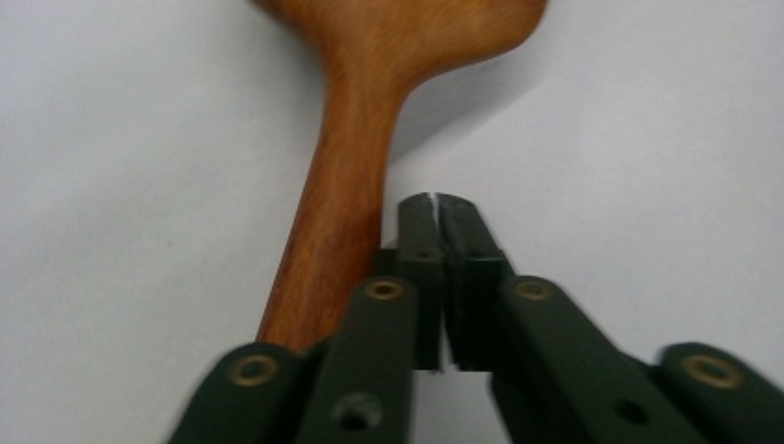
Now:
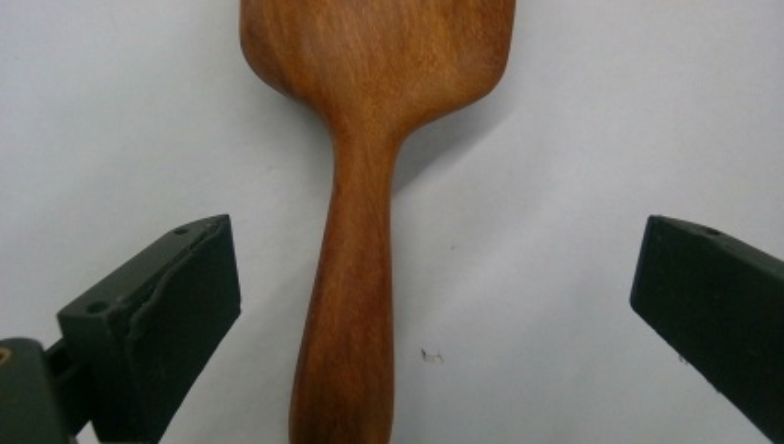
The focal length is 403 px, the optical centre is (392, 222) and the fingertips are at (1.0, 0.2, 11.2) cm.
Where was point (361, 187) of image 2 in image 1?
[353, 138]
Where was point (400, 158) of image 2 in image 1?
[405, 110]
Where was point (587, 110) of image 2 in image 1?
[628, 87]
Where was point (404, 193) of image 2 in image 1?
[405, 160]
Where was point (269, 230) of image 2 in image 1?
[242, 188]
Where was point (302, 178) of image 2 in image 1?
[288, 132]
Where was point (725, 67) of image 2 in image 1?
out of view
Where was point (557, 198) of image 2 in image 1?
[585, 184]
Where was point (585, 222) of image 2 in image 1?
[615, 216]
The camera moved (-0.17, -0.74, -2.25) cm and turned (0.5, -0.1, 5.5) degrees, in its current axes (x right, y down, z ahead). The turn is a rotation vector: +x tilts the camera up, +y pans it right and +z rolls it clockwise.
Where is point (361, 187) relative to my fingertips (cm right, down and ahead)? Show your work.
Match in image 1: (353, 138)
Lens distortion: small
Without the rotation = (353, 138) rotated by (-0.5, 0.1, -5.5) degrees = (346, 146)
Disparity in y = 146 - 187 = -41 px
Pixels from centre = 146 - 222 = -76 px
Depth = (focal length · move down - pixels from centre · move ahead) / disparity = (403 · (-0.74) - (-76) · (-2.25)) / (-41) = (-298.22 - 171) / (-41) = -469.22 / (-41) = 11.4 cm
Right of the camera = (x - centre x) · depth / focal length = (361 - 392) · 11.4 / 403 = -0.9 cm
Down from the camera = (y - centre y) · depth / focal length = (187 - 222) · 11.4 / 403 = -1.0 cm
From the fingertips = (right, down, depth) - fingertips = (-0.9, -1.0, 11.4) - (1.0, 0.2, 11.2) = (-1.9, -1.2, 0.2) cm
Would the fingertips close on that exact spot? maybe
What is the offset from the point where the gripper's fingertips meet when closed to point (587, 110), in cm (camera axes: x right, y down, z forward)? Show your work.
Match in image 1: (628, 87)
Lens distortion: small
Without the rotation = (628, 87) rotated by (-0.5, 0.1, -5.5) degrees = (614, 69)
Disparity in y = 69 - 110 = -41 px
Pixels from centre = 69 - 222 = -153 px
Depth = (focal length · move down - pixels from centre · move ahead) / disparity = (403 · (-0.74) - (-153) · (-2.25)) / (-41) = (-298.22 - 344.25) / (-41) = -642.47 / (-41) = 15.7 cm
Right of the camera = (x - centre x) · depth / focal length = (587 - 392) · 15.7 / 403 = 7.6 cm
Down from the camera = (y - centre y) · depth / focal length = (110 - 222) · 15.7 / 403 = -4.4 cm
From the fingertips = (right, down, depth) - fingertips = (7.6, -4.4, 15.7) - (1.0, 0.2, 11.2) = (6.6, -4.6, 4.5) cm
Would the fingertips close on that exact spot? no
